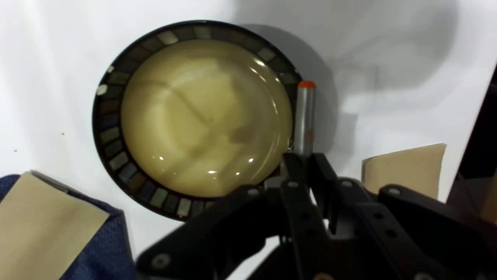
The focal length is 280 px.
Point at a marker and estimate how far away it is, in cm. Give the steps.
Pixel: (305, 116)
Edges: (302, 155), (308, 81)
Apparent span = sqrt((308 - 302)^2 + (155 - 81)^2) = 74 px
Actual span: about 4.2 cm
Distance = focal length * actual span / apparent span = 280 * 4.2 / 74 = 15.9 cm
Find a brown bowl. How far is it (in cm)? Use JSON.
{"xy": [182, 121], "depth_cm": 30.3}
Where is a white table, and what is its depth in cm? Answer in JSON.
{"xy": [42, 73], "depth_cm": 27.9}
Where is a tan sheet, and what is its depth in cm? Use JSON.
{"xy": [408, 171], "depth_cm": 36.4}
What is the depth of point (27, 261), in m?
0.341
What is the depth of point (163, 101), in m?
0.291
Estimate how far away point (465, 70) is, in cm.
31.0
